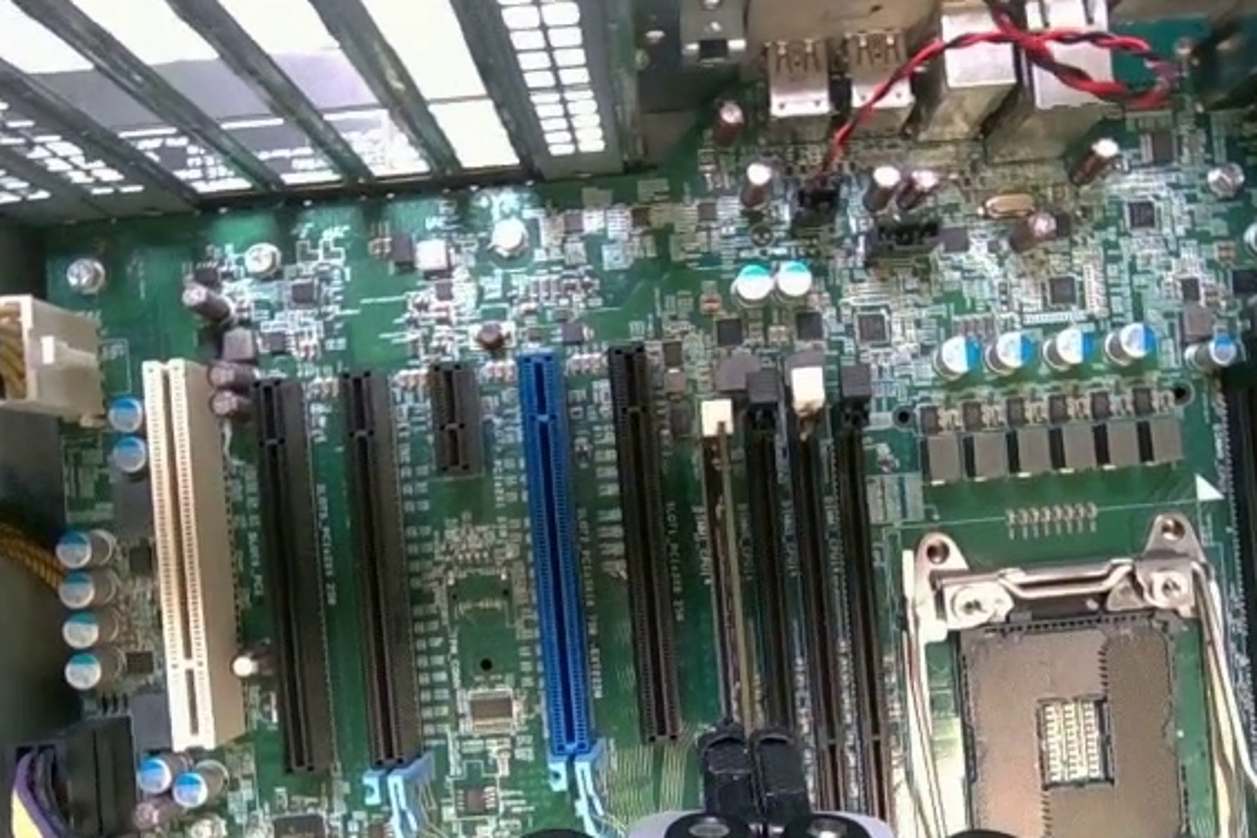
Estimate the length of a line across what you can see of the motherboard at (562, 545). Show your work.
Real size ≈ 26.7 cm
Edge pixels: (90, 573), (1232, 507)
Size in pixels = √((1232 - 90)² + (573 - 507)²) = 1144 px
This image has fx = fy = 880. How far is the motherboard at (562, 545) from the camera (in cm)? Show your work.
Depth = focal length × real size / size in pixels = 880 × 26.7 / 1144 = 20.5 cm
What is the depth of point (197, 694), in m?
0.190
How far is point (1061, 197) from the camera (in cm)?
20.6
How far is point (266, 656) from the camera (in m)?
0.198
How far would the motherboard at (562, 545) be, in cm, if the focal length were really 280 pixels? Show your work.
Depth = focal length × real size / size in pixels = 280 × 26.7 / 1144 = 6.5 cm
